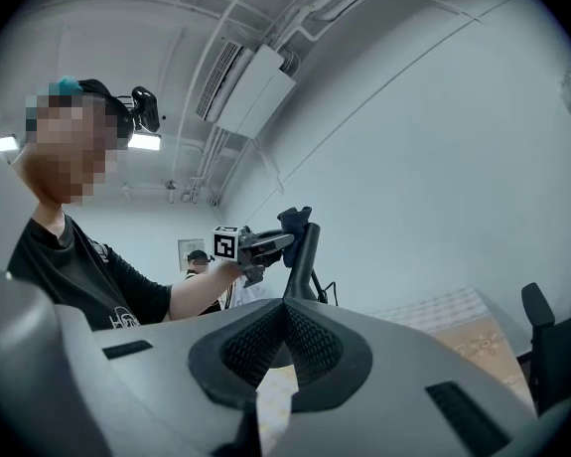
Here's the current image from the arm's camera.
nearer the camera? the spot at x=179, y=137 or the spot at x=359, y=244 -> the spot at x=359, y=244
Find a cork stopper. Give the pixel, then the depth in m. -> This photo doesn't show any cork stopper.
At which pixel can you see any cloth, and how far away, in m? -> x=292, y=216, 0.34 m
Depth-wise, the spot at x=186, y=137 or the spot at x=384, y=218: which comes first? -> the spot at x=384, y=218
